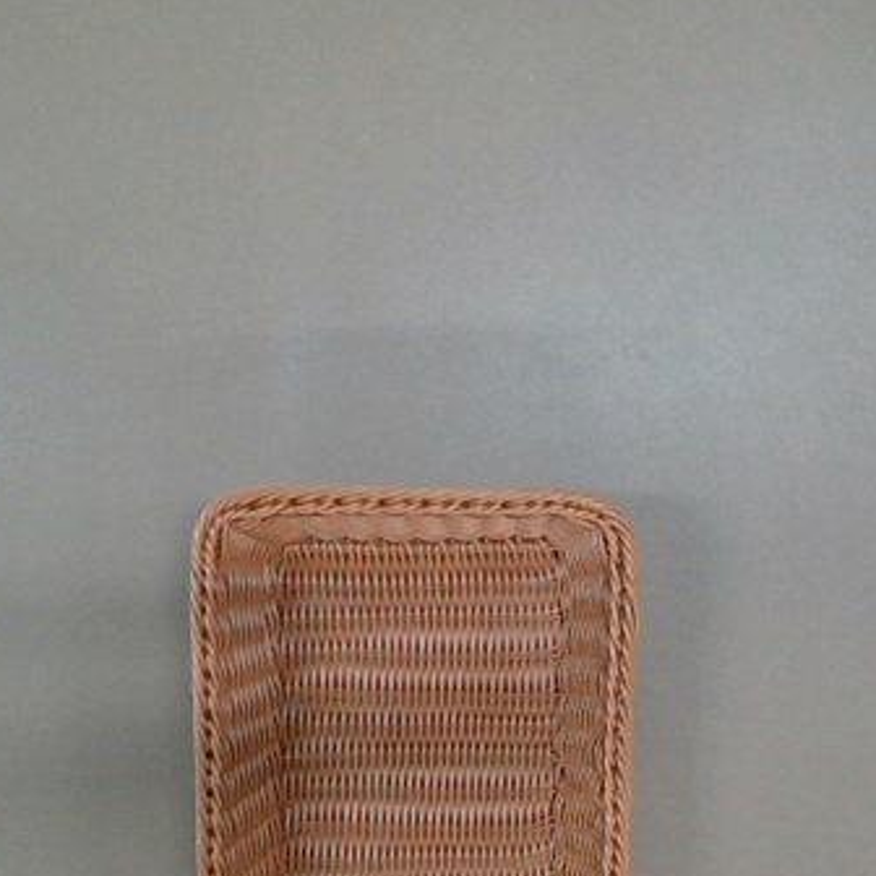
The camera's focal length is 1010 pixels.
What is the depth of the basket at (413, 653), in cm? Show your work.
Actual size ≈ 23.9 cm
Opposite edges: (199, 779), (627, 779)
Size in pixels = 627 - 199 = 428 px
Distance = focal length * actual size / size in pixels = 1010 * 23.9 / 428 = 56.4 cm
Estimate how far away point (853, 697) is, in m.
0.638
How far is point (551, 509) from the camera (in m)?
0.562
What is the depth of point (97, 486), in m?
0.602
